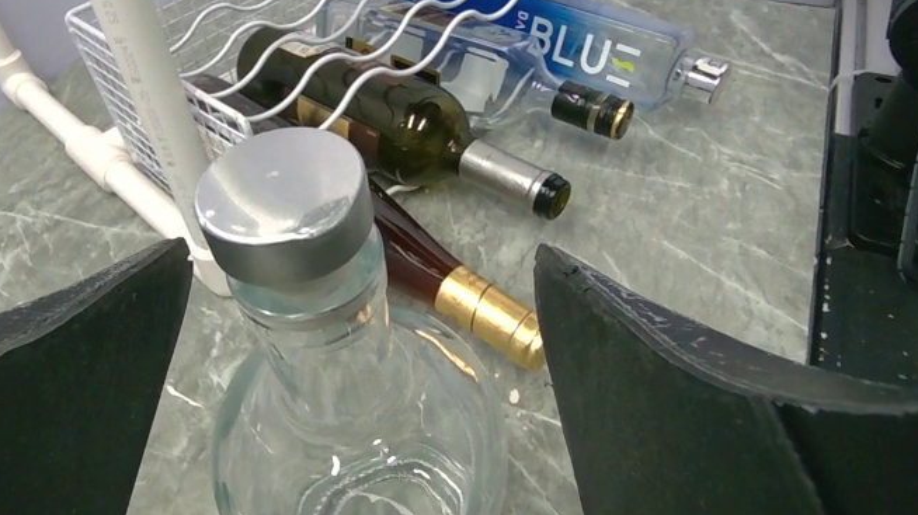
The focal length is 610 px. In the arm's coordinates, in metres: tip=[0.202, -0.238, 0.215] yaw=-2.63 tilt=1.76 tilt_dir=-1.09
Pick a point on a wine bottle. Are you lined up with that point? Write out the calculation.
Wine bottle: at (404, 119)
Going straight down, the gripper lands at: (359, 257)
Gap right in the image: about 0.002 m
Gap up in the image: about 0.245 m
Image right, in the arm's axes = (cos(yaw), sin(yaw)) = (cos(-2.63), sin(-2.63)) = (-0.872, -0.490)
Image up, in the arm's axes = (-sin(yaw), cos(yaw)) = (0.490, -0.872)
Move = gap right * image right + gap up * image up = 0.002 * (-0.872, -0.490) + 0.245 * (0.490, -0.872) = (0.118, -0.215) m
New position = tip + move = (0.202, -0.238) + (0.118, -0.215) = (0.320, -0.453) m
Distance to move = sqrt(0.118^2 + (-0.215)^2) = 0.245 m
Lined up (within 0.02 m)? 0.245 >= 0.02, so no
